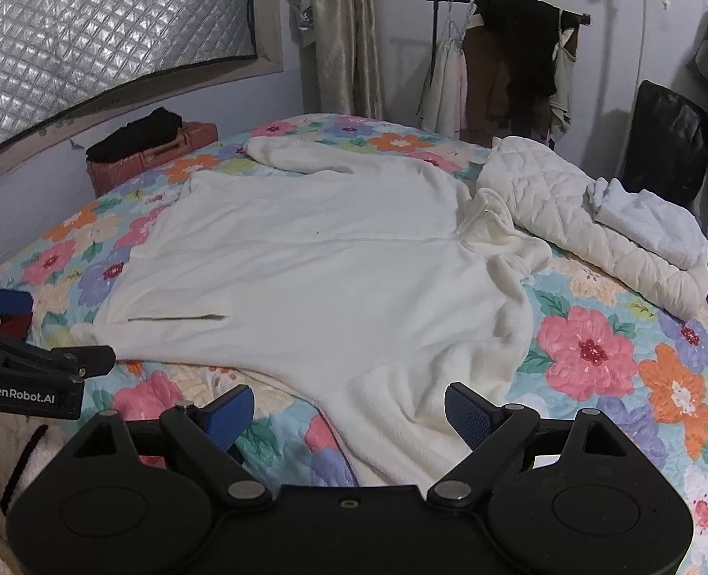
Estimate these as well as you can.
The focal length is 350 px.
Prompt: So how far away from us is the red-brown case at pixel (x=153, y=158) in this picture?
Response: 95.5cm

Prompt: Is the spot at pixel (x=183, y=442) less than 20cm away from where the picture was taken? (Y/N)
Response: Y

Prompt: Which is farther away in this picture, the clothes rack at pixel (x=510, y=69) or the spot at pixel (x=467, y=278)?
Response: the clothes rack at pixel (x=510, y=69)

Prompt: From the camera's point of view, which is nearer: the folded cream quilted blanket at pixel (x=590, y=233) or the floral bedspread at pixel (x=604, y=355)?
Response: the floral bedspread

Prompt: is the cream fleece zip jacket at pixel (x=308, y=276) closer than 30cm to the camera
(Y/N)
Response: N

Prompt: Give me the range from the camera to the spot at pixel (x=269, y=475).
Response: 27.8cm

Prompt: Could you check if the spot at pixel (x=239, y=353) is closer to the camera than 20cm? (Y/N)
Response: N

Prompt: Between the spot at pixel (x=501, y=81) and the spot at pixel (x=167, y=487), which is nearer the lens?
Response: the spot at pixel (x=167, y=487)

